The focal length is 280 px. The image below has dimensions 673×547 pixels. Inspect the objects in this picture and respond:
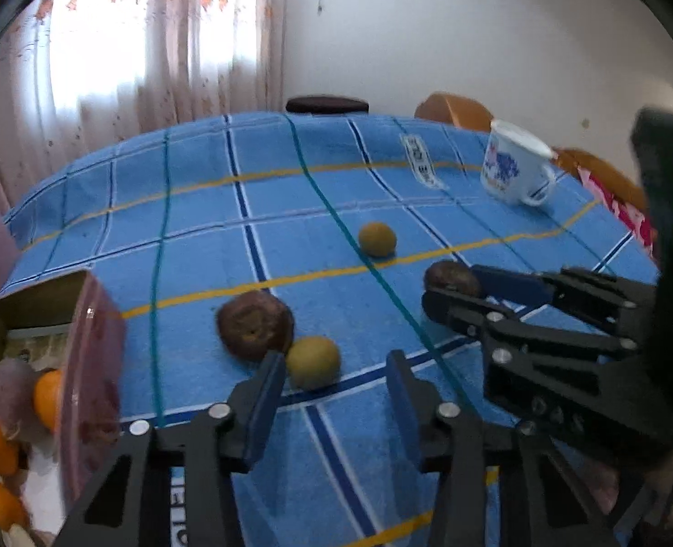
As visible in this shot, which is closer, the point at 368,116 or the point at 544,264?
the point at 544,264

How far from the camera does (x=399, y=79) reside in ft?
6.08

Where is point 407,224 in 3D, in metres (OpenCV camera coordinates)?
(0.064, -0.045, 0.246)

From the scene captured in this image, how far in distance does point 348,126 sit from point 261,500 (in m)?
0.36

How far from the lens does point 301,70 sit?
1.91 meters

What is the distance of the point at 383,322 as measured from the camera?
0.16 meters

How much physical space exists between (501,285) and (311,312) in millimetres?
116

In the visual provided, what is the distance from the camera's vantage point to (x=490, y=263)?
213mm

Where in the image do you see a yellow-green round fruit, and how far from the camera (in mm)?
(314, 362), 122 mm

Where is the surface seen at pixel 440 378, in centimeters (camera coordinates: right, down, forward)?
(5.7, 5.7, 13.8)

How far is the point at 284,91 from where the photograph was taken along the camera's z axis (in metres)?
2.03

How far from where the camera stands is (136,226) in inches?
8.53

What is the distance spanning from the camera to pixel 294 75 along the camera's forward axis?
1936mm

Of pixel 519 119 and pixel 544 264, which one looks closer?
pixel 544 264

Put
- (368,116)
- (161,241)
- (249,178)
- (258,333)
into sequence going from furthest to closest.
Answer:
(368,116) → (249,178) → (161,241) → (258,333)

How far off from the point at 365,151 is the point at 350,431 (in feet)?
0.99

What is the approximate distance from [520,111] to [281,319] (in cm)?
274.0

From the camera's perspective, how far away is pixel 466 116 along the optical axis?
1067 millimetres
